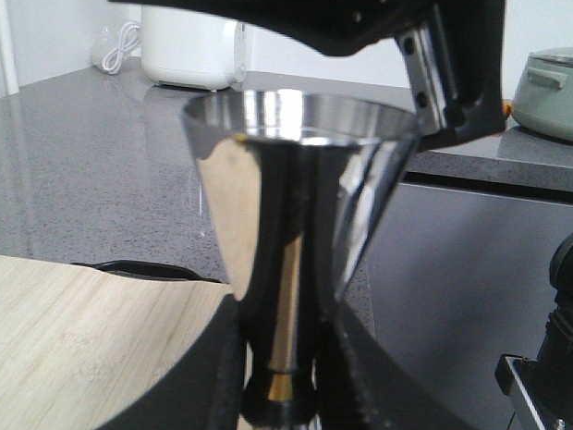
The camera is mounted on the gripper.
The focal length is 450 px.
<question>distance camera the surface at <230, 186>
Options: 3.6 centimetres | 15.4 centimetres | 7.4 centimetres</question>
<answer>7.4 centimetres</answer>
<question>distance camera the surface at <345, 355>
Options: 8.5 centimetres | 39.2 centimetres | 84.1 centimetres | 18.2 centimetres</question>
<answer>8.5 centimetres</answer>
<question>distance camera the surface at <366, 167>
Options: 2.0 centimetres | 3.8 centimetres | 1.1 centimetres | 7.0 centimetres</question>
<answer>7.0 centimetres</answer>
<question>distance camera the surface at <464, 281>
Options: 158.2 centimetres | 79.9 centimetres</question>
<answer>79.9 centimetres</answer>
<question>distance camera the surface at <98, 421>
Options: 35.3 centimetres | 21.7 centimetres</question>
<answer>21.7 centimetres</answer>
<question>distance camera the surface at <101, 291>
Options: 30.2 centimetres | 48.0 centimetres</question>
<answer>30.2 centimetres</answer>
